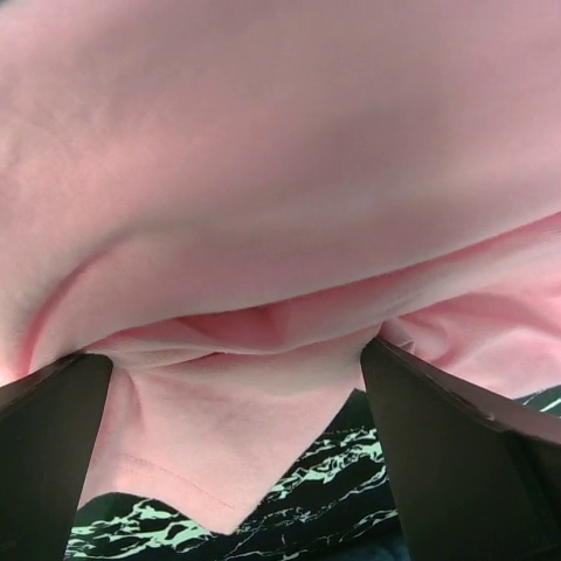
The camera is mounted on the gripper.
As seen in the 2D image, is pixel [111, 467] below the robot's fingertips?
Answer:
Yes.
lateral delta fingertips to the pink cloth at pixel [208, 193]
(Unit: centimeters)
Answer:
0.5 cm to the left.
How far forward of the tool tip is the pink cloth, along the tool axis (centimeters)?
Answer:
About 1.2 cm.
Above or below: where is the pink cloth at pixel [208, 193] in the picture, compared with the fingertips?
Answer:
Above.
